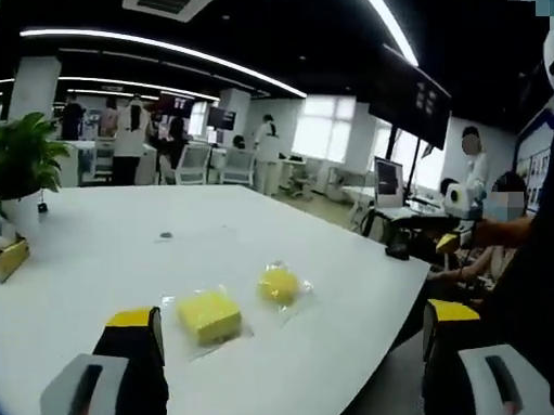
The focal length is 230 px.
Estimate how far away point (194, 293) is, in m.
0.39
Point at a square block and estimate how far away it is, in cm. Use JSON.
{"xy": [208, 315], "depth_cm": 29.6}
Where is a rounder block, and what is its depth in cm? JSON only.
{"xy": [279, 284], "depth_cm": 43.3}
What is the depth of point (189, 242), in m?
0.58
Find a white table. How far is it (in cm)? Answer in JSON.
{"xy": [104, 256], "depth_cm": 39.1}
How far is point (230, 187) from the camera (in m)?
1.31
